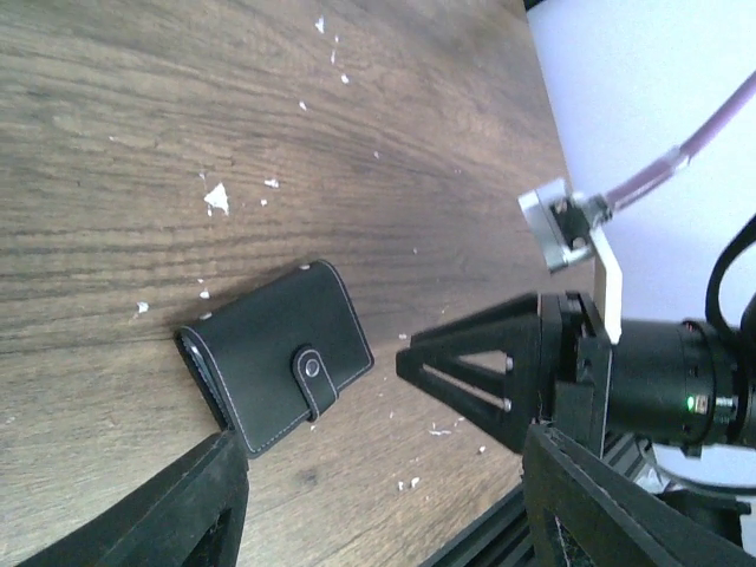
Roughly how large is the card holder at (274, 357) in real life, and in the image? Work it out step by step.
Physical size ~ 8.0 cm
Edge pixels: (250, 293), (315, 421)
Size in the image = sqrt((315 - 250)**2 + (421 - 293)**2) = 144 px
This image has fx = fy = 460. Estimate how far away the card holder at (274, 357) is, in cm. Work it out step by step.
Depth = focal length * physical size / size in the image = 460 * 8.0 / 144 = 25.6 cm
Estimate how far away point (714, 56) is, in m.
0.644
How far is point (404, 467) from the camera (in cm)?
32.8
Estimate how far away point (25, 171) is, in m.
0.201
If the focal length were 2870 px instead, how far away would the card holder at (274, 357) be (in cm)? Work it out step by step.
Depth = focal length * physical size / size in the image = 2870 * 8.0 / 144 = 159.4 cm
